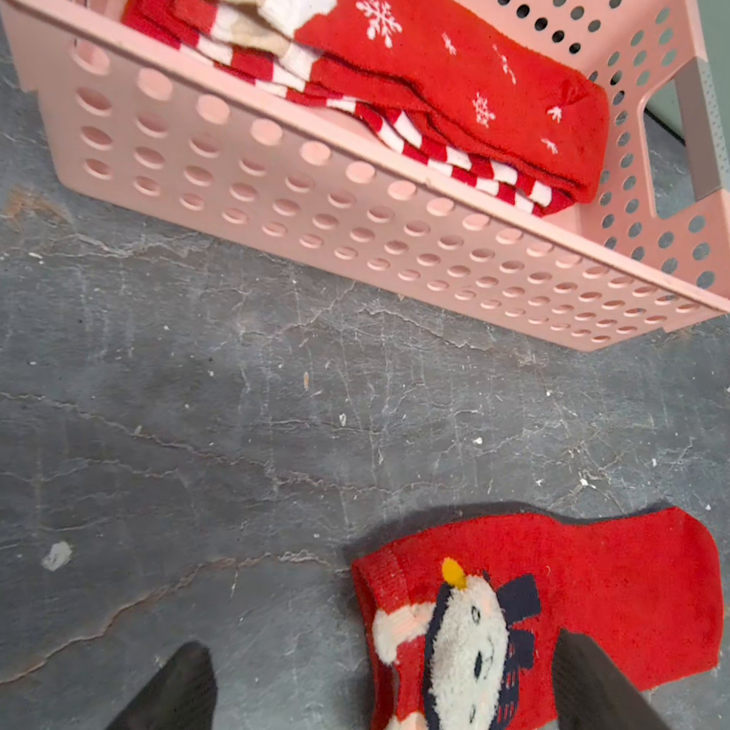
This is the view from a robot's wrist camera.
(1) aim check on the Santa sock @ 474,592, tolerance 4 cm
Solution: No.
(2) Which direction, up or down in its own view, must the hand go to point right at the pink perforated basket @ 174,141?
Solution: up
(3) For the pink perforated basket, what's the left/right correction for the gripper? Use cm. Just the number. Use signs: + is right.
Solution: -6.2
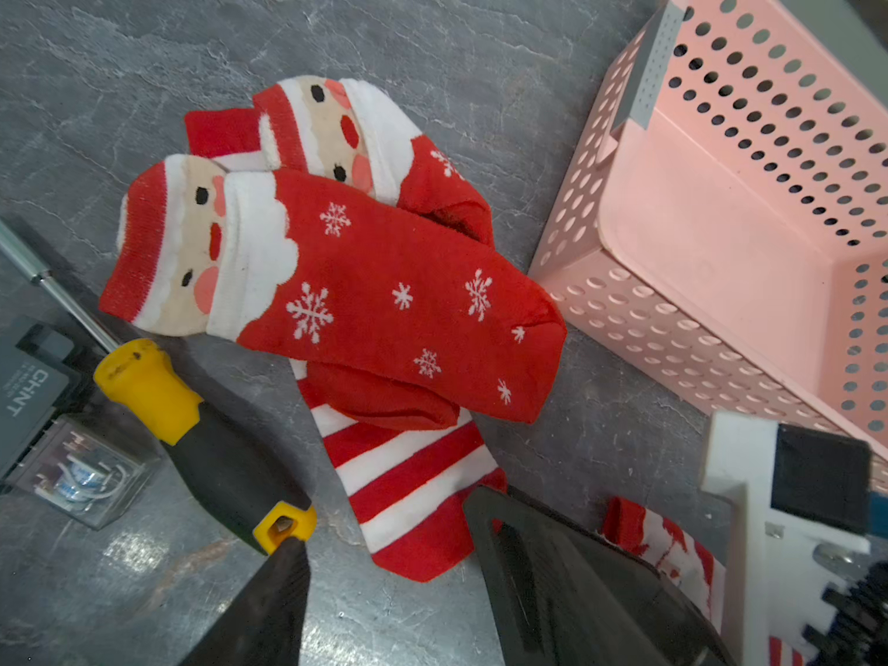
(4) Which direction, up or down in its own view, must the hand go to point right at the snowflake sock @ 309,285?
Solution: up
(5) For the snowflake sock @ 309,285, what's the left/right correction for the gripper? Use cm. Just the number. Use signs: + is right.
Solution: -4.9
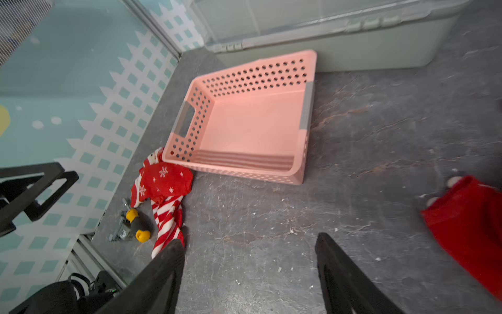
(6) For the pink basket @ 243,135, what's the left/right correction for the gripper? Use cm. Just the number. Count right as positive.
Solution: -1.2
